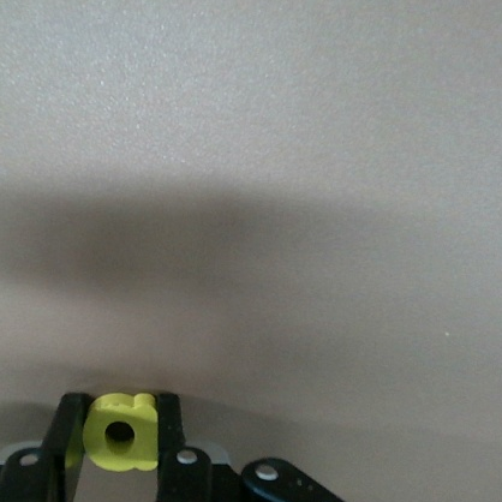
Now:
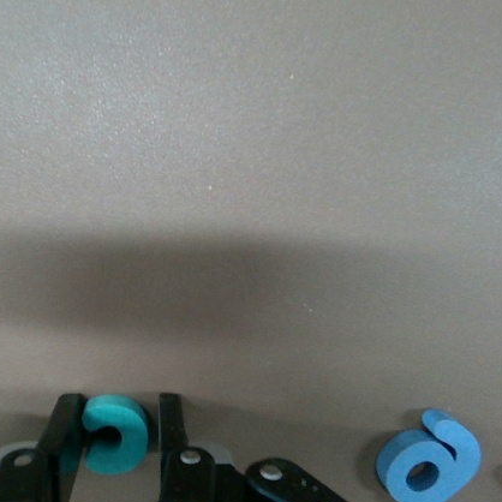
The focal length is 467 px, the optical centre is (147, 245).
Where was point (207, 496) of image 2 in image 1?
on the gripper
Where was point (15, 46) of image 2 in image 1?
[279, 188]
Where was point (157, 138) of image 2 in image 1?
[407, 284]
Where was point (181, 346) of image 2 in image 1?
[398, 473]
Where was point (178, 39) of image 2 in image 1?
[442, 191]
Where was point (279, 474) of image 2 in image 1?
on the gripper
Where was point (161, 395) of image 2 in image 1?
moved
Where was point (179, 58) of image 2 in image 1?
[440, 209]
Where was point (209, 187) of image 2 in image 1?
[449, 332]
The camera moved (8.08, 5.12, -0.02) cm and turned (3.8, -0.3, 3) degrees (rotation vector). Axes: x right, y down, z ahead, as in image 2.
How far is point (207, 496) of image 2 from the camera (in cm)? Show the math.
In image 1: it moves with the camera, so can't triangulate
Depth ≈ 9.7 cm
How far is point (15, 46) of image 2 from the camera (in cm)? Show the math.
In image 1: (279, 188)
Lens distortion: small
Corrected for the turn = (279, 188) rotated by (-3.8, 0.3, -3) degrees = (278, 212)
Shift in x = 278 - 15 = 263 px
Pixels from centre = 278 - 147 = 131 px
Depth = (focal length · move right - pixels from centre · move ahead) / shift = (467 · 8.08 - 131 · (-0.02)) / 263 = (3773.36 - (-2.62)) / 263 = 3775.98 / 263 = 14.4 cm
